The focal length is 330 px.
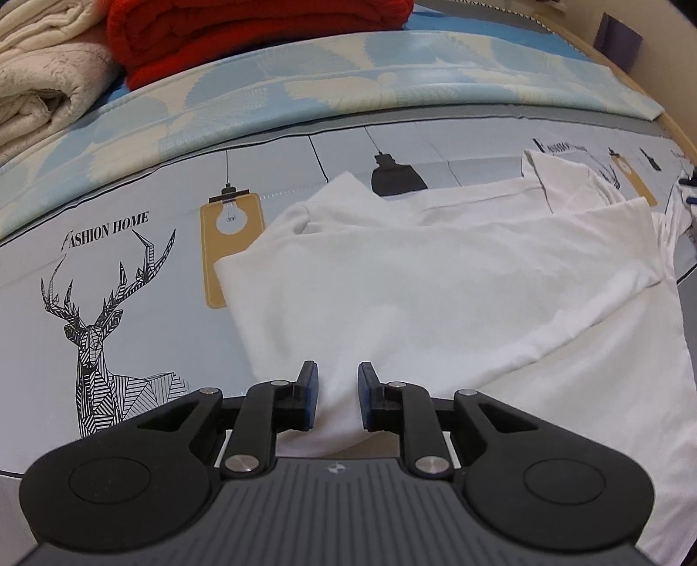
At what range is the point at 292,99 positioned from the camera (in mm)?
367

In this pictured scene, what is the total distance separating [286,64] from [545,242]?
0.453m

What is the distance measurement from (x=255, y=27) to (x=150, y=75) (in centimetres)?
21.0

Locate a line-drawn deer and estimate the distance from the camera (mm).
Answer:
[104,335], 233 mm

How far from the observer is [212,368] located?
0.227 metres

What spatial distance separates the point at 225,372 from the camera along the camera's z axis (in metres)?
0.225

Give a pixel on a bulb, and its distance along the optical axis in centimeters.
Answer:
[231,217], 28.9 centimeters

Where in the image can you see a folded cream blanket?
[38, 82]

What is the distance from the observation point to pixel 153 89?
1.360ft

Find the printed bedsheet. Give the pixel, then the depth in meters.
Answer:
[144,269], 0.263 meters

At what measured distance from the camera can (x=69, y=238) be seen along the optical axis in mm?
280

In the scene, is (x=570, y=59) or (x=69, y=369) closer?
(x=69, y=369)

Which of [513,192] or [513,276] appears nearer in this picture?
[513,276]

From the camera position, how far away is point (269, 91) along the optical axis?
380mm

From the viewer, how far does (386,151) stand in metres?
0.335

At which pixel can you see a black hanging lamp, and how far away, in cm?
[394, 175], 31.8 cm

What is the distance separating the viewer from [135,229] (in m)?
0.283

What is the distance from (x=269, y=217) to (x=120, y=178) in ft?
0.739

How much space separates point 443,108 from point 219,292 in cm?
37.6

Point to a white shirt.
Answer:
[458, 296]

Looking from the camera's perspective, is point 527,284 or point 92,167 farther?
point 92,167

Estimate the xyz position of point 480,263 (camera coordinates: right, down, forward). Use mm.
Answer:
(125, -24, 267)

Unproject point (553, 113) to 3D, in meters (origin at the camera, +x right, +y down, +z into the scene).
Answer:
(0.372, -0.309, 0.409)
